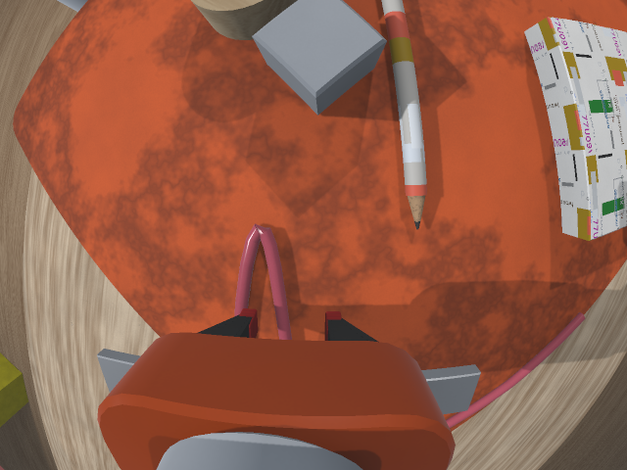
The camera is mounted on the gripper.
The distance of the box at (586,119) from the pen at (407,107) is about 10 cm.
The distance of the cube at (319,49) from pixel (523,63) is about 12 cm.
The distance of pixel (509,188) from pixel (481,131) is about 3 cm.
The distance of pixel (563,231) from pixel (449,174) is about 9 cm.
